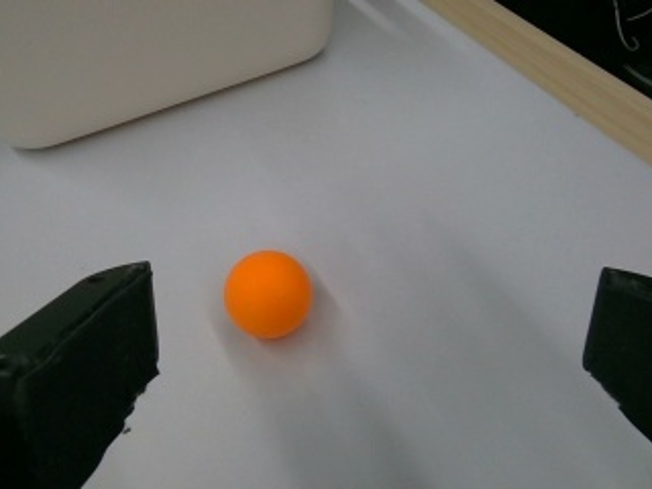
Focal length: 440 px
[INFO] the smooth orange plastic ball at (267,286) - width (centimetres): 4
